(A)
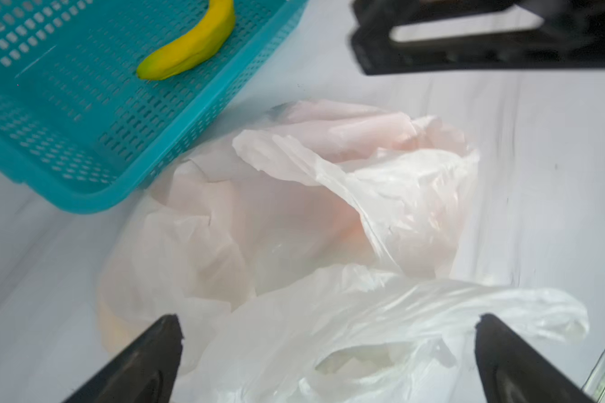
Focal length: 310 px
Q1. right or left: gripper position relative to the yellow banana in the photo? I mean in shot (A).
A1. Right

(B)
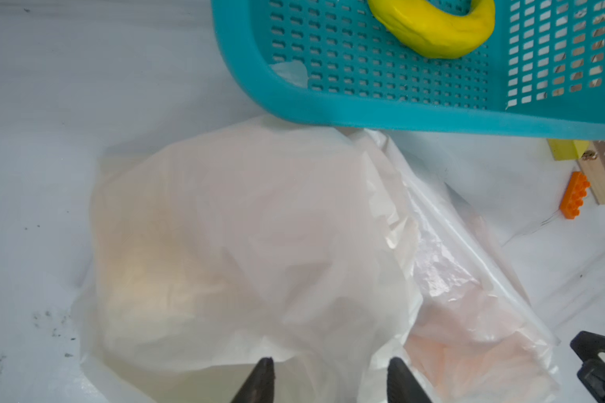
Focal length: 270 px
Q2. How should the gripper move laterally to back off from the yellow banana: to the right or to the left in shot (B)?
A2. Left

